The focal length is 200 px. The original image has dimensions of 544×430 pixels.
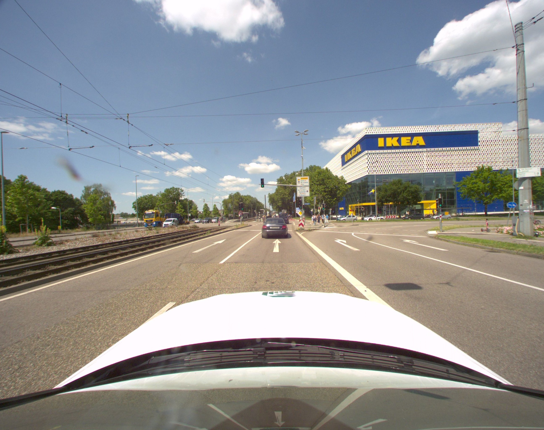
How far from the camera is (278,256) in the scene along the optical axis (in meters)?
7.61

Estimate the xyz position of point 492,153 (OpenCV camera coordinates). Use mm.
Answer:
(77928, -21362, 73244)

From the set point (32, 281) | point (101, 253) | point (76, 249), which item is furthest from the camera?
point (76, 249)

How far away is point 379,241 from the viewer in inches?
460

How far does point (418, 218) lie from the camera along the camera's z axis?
46.9 m

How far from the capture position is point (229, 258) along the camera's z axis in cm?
740

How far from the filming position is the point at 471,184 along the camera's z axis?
56786 millimetres

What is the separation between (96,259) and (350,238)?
13597 millimetres

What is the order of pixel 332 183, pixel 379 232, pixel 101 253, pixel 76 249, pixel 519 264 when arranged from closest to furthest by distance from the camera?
pixel 519 264, pixel 101 253, pixel 76 249, pixel 379 232, pixel 332 183

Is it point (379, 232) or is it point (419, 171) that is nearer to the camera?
point (379, 232)

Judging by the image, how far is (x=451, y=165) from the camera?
73.2 meters

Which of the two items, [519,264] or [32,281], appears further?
[519,264]

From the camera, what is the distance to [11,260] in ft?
29.4

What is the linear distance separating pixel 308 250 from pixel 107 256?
8.44m

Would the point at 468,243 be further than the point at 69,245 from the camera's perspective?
No

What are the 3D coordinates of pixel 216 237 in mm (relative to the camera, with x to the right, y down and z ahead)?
(-4386, 1695, 15045)

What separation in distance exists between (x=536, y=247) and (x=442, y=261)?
4695 mm

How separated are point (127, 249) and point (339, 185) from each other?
6102cm

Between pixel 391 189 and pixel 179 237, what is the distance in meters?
53.5

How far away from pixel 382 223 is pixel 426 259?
1216 inches

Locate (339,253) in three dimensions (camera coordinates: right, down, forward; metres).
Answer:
(2.48, 1.53, 7.97)

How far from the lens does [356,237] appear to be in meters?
13.9

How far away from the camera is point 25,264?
7.53m
